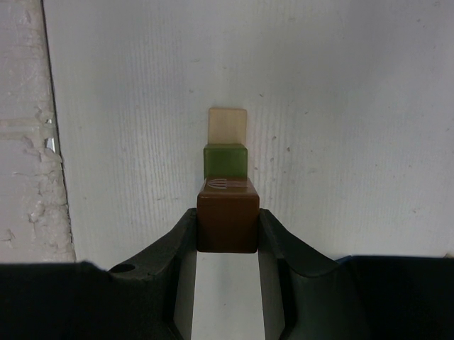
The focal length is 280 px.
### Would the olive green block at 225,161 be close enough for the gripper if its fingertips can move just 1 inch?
No.

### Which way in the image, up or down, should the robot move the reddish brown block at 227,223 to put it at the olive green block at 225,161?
up

